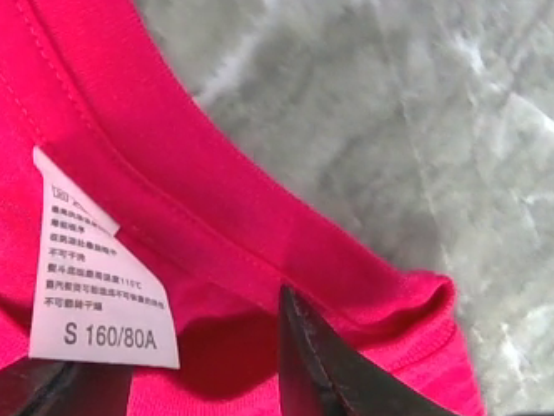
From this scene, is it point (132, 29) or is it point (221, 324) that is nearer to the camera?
point (132, 29)

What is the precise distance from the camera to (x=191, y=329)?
15.4cm

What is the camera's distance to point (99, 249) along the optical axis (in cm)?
13.1

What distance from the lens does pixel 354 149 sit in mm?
142

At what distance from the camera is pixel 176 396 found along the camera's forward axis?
16.0cm

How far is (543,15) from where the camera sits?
0.136 m

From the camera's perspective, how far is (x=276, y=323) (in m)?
0.160

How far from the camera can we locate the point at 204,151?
133 millimetres

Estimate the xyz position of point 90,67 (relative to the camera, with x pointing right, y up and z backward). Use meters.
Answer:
(-0.035, 0.026, -0.120)

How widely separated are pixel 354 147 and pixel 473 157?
2.8 cm

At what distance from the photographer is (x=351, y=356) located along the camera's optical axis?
0.104 metres

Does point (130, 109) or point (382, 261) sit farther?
point (382, 261)

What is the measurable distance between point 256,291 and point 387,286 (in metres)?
0.032

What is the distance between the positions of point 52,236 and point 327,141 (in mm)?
59

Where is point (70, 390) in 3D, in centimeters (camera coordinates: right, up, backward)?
(-2.9, -2.6, -9.0)

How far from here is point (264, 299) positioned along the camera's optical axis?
0.153m

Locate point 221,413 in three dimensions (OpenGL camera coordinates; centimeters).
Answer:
(-1.4, -5.2, -16.5)

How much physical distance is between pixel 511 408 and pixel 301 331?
11.1cm

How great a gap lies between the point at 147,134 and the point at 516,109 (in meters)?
0.079

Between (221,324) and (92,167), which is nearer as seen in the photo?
(92,167)

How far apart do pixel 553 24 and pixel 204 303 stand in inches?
3.73
